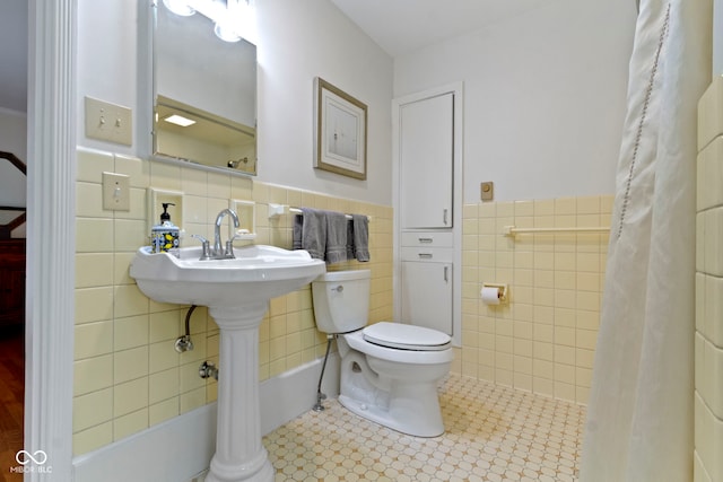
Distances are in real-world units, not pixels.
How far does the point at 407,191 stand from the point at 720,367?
2.13 m

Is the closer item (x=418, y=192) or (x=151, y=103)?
(x=151, y=103)

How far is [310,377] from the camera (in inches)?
68.6

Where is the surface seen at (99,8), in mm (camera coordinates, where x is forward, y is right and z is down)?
(1039, -807, -718)

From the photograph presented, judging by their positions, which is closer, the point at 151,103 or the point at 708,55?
the point at 708,55

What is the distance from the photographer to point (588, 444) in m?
0.56

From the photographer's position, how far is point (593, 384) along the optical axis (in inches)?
22.0

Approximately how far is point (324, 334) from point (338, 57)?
5.28 ft

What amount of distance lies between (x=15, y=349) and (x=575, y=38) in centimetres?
447

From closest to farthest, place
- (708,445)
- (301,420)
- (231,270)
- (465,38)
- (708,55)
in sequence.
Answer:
(708,445) → (708,55) → (231,270) → (301,420) → (465,38)

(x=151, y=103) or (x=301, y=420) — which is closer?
(x=151, y=103)

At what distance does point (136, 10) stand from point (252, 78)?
1.46ft

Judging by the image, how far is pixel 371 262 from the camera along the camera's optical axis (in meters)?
2.21

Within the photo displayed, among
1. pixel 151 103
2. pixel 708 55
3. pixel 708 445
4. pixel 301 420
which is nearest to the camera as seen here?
pixel 708 445

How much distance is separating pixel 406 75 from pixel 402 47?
0.57 feet

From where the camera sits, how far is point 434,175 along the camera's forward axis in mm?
2275

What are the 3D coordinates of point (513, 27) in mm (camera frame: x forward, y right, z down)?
(2008, 906, -1273)

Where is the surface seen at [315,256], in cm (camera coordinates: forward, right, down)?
(165, -22, 8)

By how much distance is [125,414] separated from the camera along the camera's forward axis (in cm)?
109

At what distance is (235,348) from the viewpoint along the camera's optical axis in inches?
45.7

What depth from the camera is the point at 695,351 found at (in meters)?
0.40

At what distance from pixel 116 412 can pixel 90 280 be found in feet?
1.42

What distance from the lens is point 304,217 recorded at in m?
1.63
